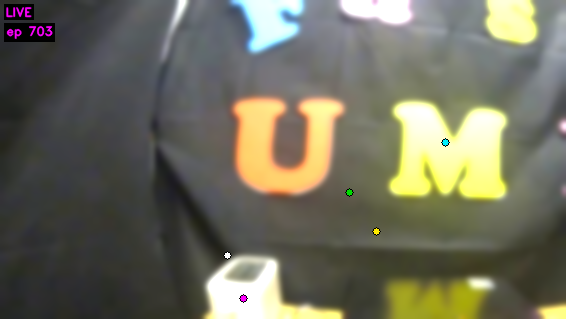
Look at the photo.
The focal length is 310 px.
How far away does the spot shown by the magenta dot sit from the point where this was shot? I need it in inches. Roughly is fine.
19 in
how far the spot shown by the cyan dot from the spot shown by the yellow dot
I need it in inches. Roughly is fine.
13 in
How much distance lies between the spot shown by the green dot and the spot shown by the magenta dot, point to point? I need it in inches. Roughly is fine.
16 in
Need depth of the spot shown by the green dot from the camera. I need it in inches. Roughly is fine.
30 in
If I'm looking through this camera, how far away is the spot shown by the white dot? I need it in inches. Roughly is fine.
32 in
